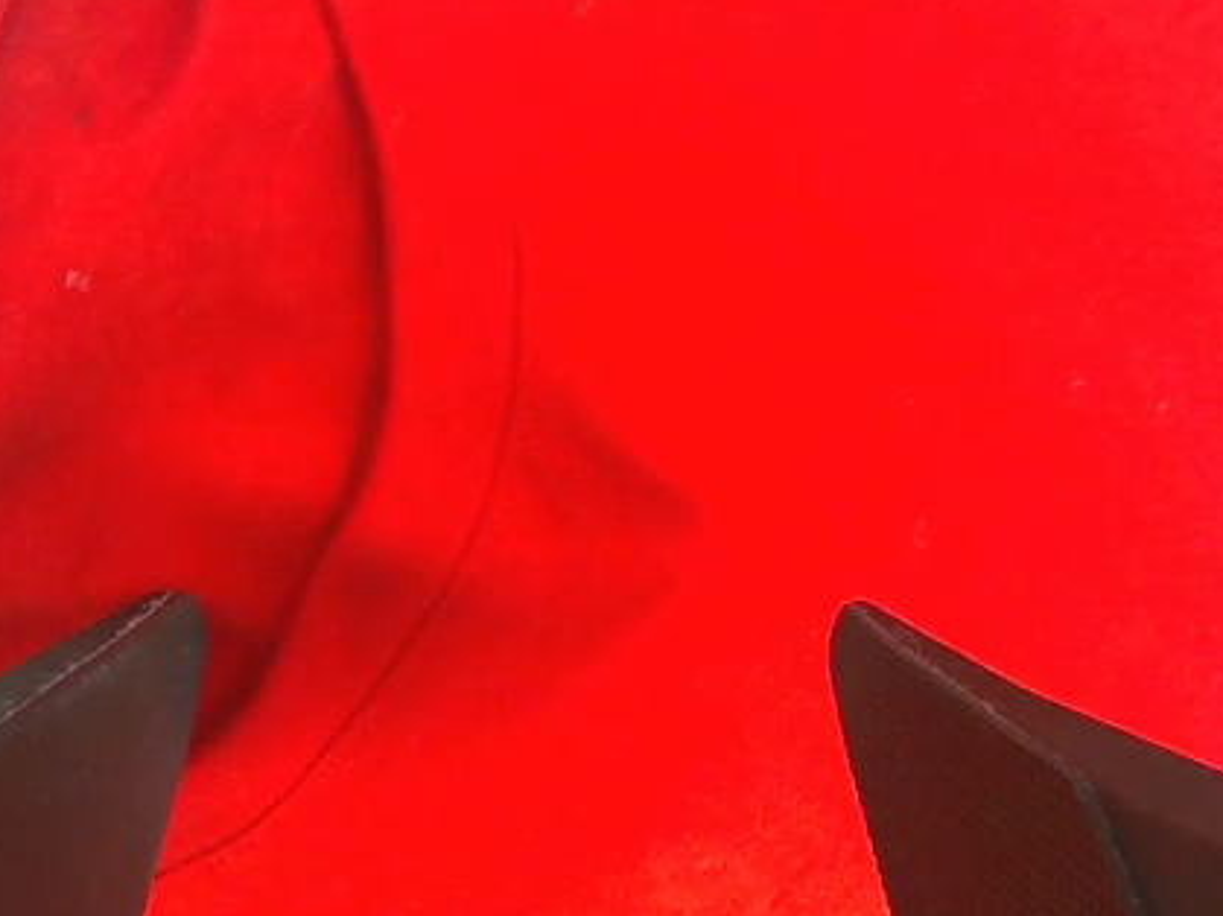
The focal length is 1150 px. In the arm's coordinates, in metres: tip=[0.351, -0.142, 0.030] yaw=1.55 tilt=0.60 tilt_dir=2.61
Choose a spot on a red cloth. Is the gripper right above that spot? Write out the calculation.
Red cloth: pixel (529, 237)
Going straight down, the gripper lands at: (481, 591)
Error right in the image: about 0.006 m
Error up in the image: about 0.049 m
Image right, in the arm's axes = (cos(yaw), sin(yaw)) = (cos(1.55), sin(1.55)) = (0.021, 1.000)
Image up, in the arm's axes = (-sin(yaw), cos(yaw)) = (-1.000, 0.021)
Move = error right * image right + error up * image up = 0.006 * (0.021, 1.000) + 0.049 * (-1.000, 0.021) = (-0.049, 0.007) m
Goal = tip + move = (0.351, -0.142) + (-0.049, 0.007) = (0.302, -0.135) m
Length of the move = sqrt((-0.049)^2 + 0.007^2) = 0.049 m
Lined up (within 0.02 m)? 0.049 >= 0.02, so no
